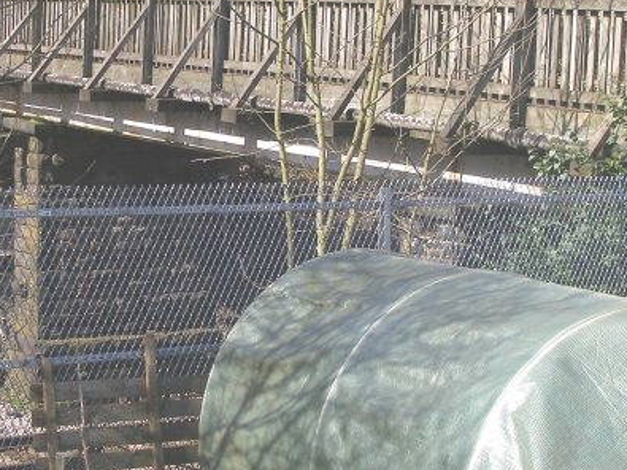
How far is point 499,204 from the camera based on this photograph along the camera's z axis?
30.8ft

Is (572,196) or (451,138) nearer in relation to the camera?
(572,196)

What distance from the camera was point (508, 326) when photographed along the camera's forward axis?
5.91 metres

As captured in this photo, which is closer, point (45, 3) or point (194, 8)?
point (194, 8)

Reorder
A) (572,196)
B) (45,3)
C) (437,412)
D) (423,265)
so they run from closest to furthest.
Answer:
(437,412)
(423,265)
(572,196)
(45,3)

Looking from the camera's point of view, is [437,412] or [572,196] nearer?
[437,412]

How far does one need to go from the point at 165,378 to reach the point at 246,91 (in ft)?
19.1

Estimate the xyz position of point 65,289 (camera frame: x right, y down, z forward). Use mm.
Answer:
(-2321, 515, 12547)

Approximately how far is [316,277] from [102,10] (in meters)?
11.8

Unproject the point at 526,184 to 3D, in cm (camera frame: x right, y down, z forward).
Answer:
(169, -40, 1089)

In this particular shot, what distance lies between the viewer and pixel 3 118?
2206 cm

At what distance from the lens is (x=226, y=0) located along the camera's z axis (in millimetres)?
12810

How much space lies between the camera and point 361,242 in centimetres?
1047

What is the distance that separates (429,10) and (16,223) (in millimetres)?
4412

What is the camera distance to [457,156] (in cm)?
1158

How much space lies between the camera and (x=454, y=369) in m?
5.80

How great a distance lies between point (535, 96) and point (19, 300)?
4.75 m

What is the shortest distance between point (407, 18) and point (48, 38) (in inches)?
348

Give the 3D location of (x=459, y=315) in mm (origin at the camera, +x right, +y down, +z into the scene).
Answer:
(667, 366, 6249)

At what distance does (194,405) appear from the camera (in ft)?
26.3

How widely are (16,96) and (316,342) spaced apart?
15.6m

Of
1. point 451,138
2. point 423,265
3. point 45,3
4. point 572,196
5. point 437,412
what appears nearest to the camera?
point 437,412

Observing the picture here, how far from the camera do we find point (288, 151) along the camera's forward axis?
46.3ft
